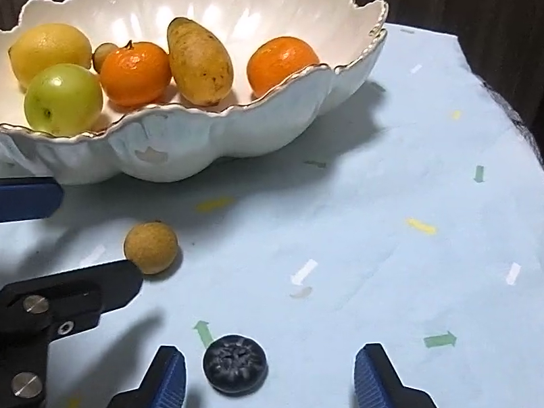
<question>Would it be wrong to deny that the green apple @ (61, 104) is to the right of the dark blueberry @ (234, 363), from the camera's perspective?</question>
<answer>no</answer>
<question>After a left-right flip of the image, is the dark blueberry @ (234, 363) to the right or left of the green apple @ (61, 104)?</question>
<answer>left</answer>
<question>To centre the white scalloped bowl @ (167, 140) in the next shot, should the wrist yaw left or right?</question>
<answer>left</answer>
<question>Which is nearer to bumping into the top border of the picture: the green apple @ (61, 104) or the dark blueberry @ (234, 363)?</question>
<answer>the green apple</answer>
